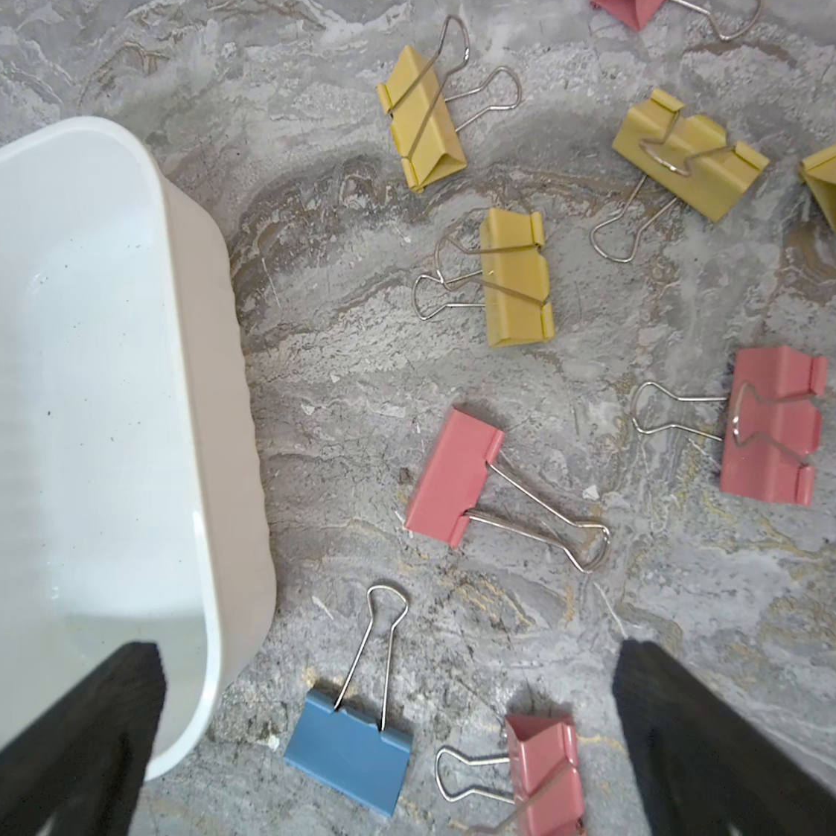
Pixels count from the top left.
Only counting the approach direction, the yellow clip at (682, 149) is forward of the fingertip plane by 14.0 centimetres.
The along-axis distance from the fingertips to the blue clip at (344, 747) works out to 6.5 centimetres.
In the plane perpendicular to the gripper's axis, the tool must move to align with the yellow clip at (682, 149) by 10.6 centimetres right and 7.8 centimetres up.
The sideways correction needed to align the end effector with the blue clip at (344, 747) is 2.2 centimetres left.
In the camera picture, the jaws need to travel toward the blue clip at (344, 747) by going down.
